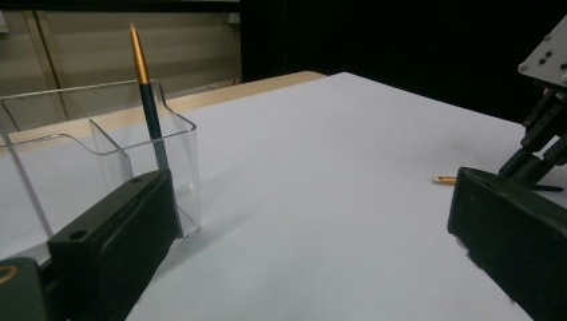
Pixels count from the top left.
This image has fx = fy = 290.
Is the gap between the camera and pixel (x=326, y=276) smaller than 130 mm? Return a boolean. False
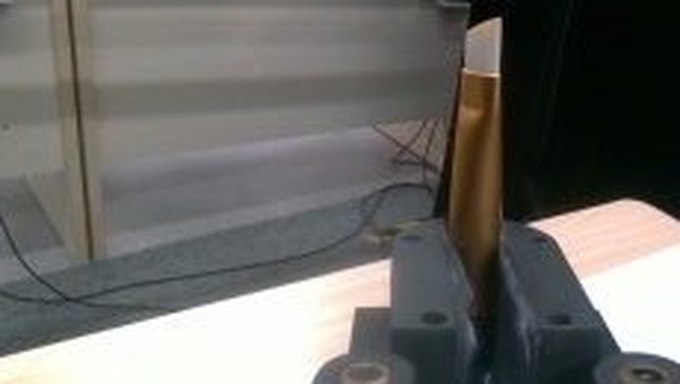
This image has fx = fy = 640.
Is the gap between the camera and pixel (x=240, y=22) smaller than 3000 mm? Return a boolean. True
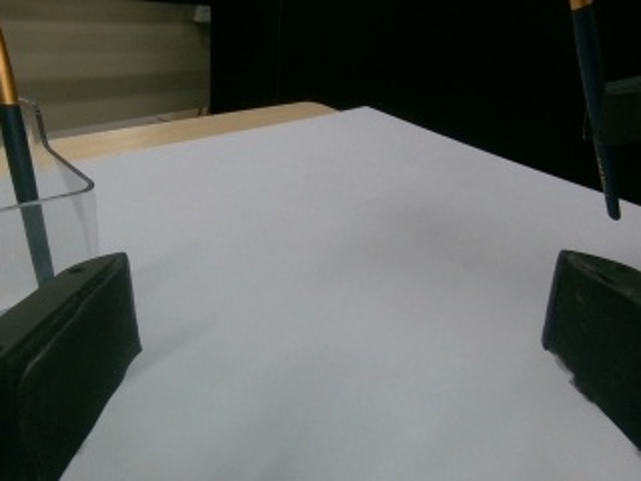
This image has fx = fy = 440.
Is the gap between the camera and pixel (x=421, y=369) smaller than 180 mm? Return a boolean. False
